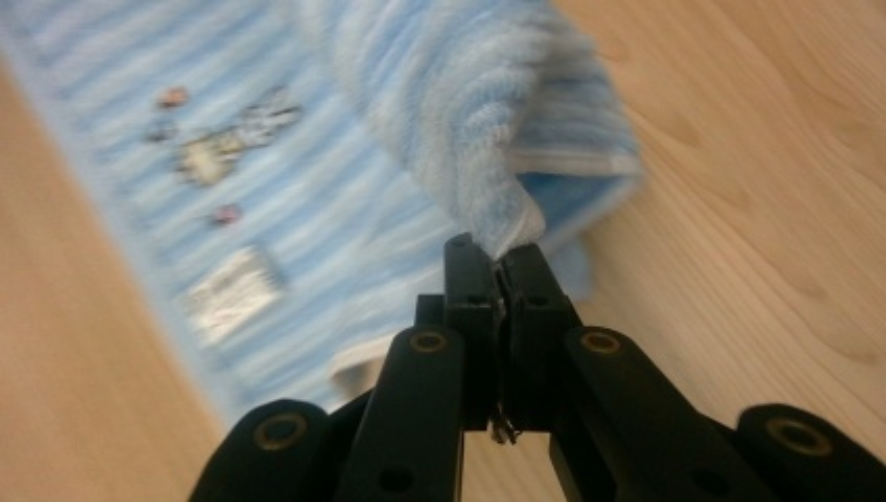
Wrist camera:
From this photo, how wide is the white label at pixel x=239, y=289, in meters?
0.025 m

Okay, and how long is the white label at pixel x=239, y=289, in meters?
0.040 m

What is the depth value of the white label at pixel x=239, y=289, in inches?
7.9 in

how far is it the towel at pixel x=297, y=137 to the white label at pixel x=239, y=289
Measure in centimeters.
7.3 cm

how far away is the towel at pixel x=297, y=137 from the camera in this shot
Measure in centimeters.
20.7 cm

